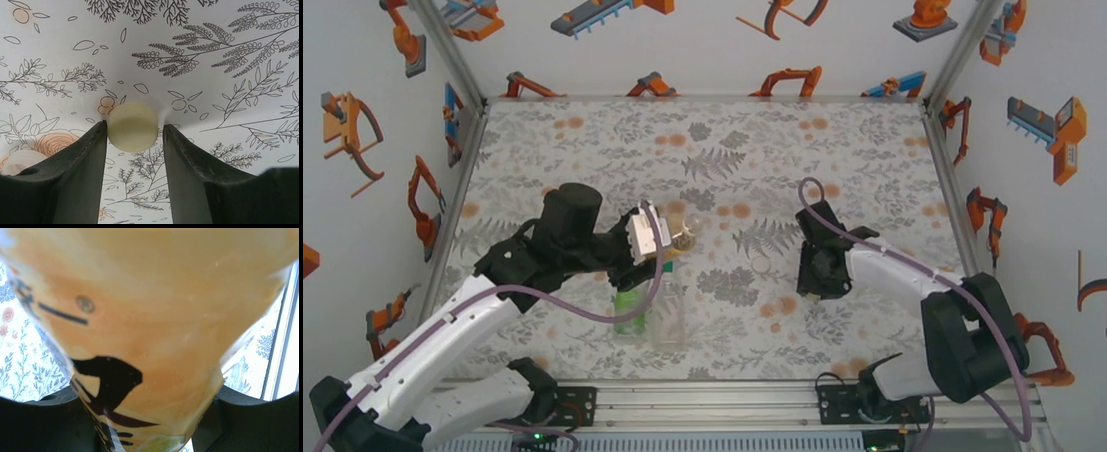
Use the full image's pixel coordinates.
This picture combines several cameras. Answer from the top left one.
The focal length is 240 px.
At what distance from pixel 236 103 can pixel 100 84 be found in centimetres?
7.9

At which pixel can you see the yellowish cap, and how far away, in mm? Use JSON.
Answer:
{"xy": [133, 127], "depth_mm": 138}

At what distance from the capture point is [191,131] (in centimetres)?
15.5

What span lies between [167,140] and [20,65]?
8.8 cm

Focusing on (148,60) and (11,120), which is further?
(11,120)

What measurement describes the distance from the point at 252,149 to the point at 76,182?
0.127m

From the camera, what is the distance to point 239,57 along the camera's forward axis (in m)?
0.125

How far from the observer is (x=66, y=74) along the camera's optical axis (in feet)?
0.423

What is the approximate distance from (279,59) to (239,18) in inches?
1.26

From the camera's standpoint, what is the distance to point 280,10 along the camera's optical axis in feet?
0.366

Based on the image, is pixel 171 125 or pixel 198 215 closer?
pixel 198 215

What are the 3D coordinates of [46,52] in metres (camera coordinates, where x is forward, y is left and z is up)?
(0.121, 0.053, 0.030)

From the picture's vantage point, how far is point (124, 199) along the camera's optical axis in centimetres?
19.6

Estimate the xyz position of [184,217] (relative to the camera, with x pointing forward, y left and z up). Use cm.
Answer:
(8.2, -1.1, -3.5)

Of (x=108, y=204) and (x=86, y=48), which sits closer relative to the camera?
(x=86, y=48)

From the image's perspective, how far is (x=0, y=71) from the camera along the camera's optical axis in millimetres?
127

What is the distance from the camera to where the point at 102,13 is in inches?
4.34

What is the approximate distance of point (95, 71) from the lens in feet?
0.421
